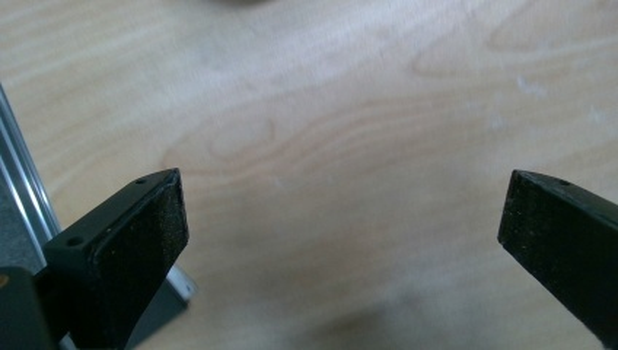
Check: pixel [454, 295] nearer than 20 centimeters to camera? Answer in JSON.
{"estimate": true}
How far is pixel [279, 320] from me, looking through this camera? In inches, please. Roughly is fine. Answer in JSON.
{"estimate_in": 5}
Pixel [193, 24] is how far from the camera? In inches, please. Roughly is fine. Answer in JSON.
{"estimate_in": 4}
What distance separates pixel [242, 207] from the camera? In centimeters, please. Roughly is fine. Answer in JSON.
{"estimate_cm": 12}
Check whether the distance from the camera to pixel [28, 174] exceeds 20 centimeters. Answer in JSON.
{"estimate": false}
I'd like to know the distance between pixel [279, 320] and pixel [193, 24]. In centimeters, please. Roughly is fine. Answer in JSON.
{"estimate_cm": 11}
